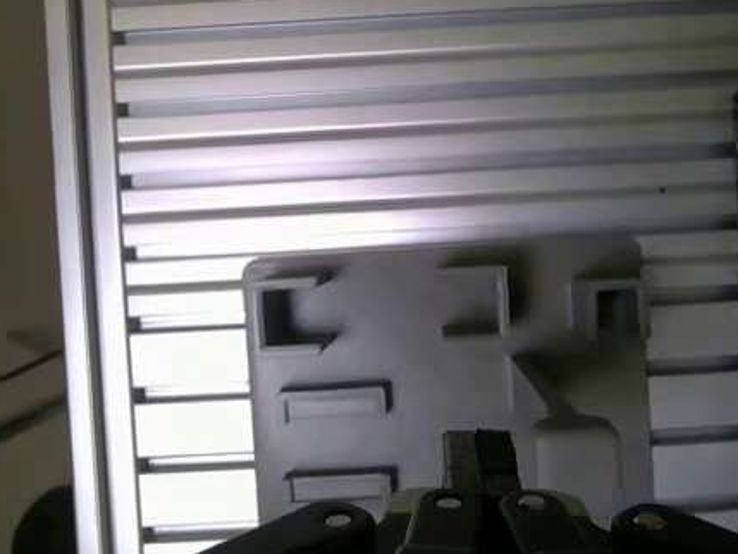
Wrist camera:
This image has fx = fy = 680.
Looking through the camera, pixel 83,530 is about 40.0 centimetres away.
Relative to pixel 104,320, pixel 4,119 is further back by 83.8 centimetres.
In camera coordinates, pixel 160,348 has a depth of 39.0 centimetres.
Taking depth into account, pixel 4,119 and pixel 83,530 are 104.8 centimetres apart.
As the crow flies, pixel 104,320 to pixel 166,480 is 9.6 centimetres.
The camera sees pixel 561,155 at a depth of 36.5 centimetres.
